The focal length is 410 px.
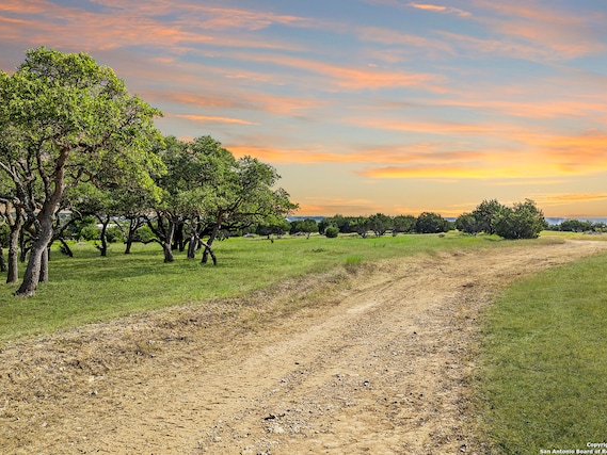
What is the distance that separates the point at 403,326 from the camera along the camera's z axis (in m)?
20.2

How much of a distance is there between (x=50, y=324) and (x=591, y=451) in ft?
63.8

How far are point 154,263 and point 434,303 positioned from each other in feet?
97.8

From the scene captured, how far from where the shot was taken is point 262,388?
13.0 meters

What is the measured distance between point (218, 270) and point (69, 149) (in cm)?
1590

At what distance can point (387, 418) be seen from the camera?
10.9m

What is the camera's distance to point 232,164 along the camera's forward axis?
51.9 m

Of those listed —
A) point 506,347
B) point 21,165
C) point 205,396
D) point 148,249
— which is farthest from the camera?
point 148,249

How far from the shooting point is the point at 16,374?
12776 mm

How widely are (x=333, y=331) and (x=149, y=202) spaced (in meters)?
26.9

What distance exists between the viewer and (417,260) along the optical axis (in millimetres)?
47044

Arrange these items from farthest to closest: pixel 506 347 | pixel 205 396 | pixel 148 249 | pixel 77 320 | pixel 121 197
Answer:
pixel 148 249 > pixel 121 197 > pixel 77 320 > pixel 506 347 > pixel 205 396

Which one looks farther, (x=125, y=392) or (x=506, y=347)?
(x=506, y=347)

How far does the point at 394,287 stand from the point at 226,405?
2211 centimetres

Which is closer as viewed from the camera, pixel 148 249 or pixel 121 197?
pixel 121 197

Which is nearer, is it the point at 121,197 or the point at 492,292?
the point at 492,292

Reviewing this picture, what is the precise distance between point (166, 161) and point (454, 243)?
155 ft

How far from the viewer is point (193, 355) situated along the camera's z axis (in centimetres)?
1621

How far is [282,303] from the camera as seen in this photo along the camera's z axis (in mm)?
25282

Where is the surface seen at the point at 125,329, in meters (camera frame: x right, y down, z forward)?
(-7.57, 4.35, 17.21)

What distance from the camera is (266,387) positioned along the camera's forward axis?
13.1 meters

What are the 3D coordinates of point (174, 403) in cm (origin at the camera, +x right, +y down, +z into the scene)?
(-385, 524, 1212)

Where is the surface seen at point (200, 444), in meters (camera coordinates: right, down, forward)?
(-2.50, 5.25, 9.84)
